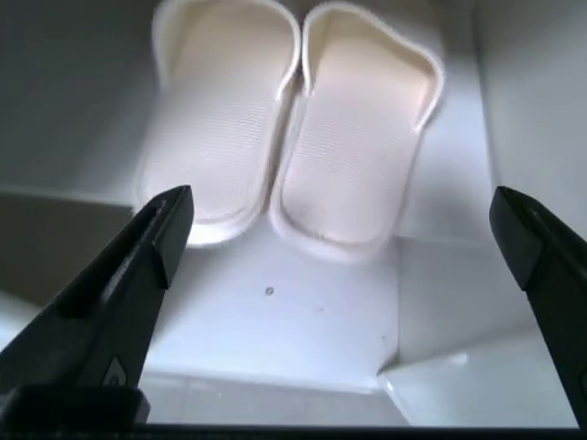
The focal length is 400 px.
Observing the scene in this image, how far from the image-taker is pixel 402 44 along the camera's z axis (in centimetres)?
20.5

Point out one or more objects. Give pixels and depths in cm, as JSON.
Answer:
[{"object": "cream slippers", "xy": [355, 110], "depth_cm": 20.4}]

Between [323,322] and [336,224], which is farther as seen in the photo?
[323,322]

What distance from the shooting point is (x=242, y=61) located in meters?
0.213

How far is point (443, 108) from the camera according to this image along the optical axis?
0.734 ft

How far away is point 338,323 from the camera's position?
0.375 m

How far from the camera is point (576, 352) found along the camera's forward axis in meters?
0.082

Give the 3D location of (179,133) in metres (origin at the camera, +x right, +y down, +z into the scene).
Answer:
(-0.056, -0.043, 0.200)

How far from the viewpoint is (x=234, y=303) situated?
38.4 centimetres

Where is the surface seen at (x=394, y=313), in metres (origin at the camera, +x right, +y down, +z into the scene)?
(0.097, 0.090, 0.377)

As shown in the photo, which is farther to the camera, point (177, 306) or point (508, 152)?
point (177, 306)

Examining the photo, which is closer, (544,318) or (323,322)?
(544,318)

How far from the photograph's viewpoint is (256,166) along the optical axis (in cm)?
19.3

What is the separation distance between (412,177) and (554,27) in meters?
0.099

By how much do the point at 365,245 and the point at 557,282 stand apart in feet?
0.316

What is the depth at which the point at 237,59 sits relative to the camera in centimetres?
21.3

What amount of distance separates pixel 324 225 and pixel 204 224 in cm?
5.4

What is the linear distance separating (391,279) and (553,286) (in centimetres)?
30.4
